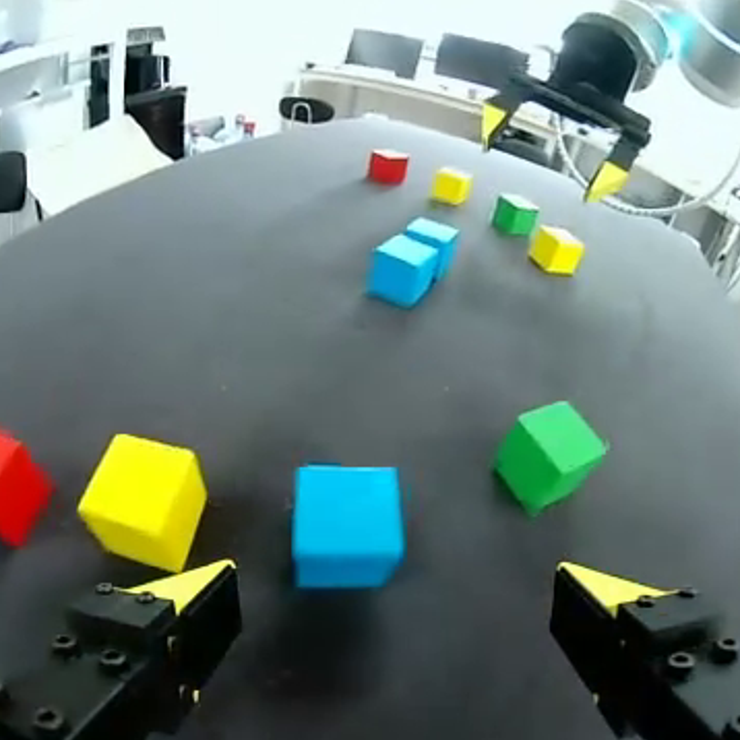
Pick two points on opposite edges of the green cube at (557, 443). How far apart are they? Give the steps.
Real size: about 4.4 cm
Opposite edges: (506, 490), (585, 419)
Apparent size = sqrt((585 - 506)^2 + (490 - 419)^2) = 106 px
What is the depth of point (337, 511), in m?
0.122
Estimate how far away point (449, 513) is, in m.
0.164
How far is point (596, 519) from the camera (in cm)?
17.3
